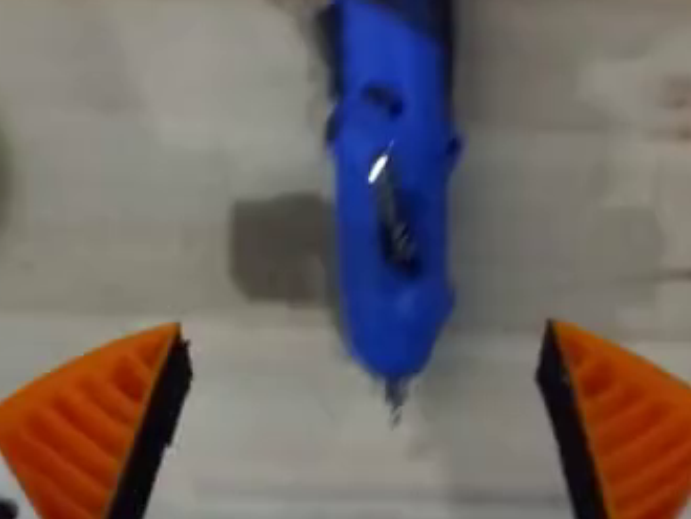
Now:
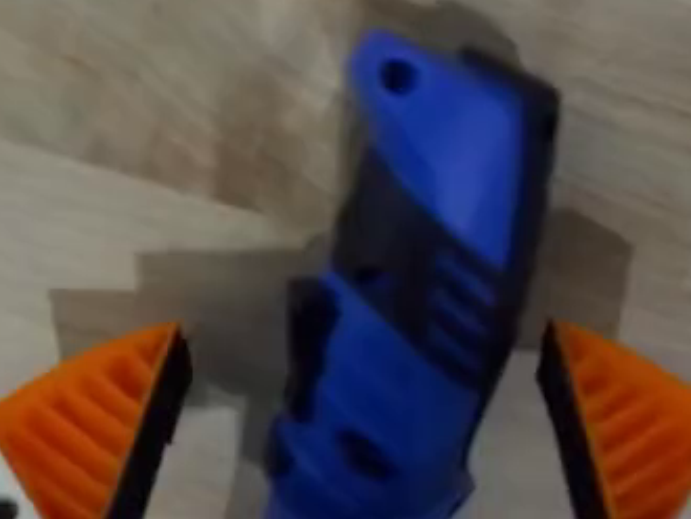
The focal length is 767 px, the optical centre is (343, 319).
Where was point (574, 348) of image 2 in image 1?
on the gripper
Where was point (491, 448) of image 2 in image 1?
[509, 113]
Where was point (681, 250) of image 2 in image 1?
out of view
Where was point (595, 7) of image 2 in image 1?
out of view
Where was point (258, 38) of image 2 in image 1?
out of view
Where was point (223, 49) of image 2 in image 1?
out of view
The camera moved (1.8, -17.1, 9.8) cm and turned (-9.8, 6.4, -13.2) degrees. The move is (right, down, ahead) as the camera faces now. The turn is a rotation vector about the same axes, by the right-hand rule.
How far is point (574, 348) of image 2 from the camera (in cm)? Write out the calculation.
In image 1: it moves with the camera, so can't triangulate
Estimated depth ~ 18.4 cm
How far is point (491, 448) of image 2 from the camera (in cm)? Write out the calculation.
In image 1: (509, 113)
Lens distortion: small
With the camera's turn undone = (509, 113) rotated by (9.8, -6.4, 13.2) degrees = (488, 8)
Parallax in y = 8 - 448 = -440 px
Pixels from centre = 8 - 319 = -311 px
Depth = (focal length * move down - pixels from centre * move ahead) / parallax = (767 * (-17.1) - (-311) * 9.8) / (-440) = (-13115.7 - (-3047.8)) / (-440) = -10067.9 / (-440) = 22.9 cm
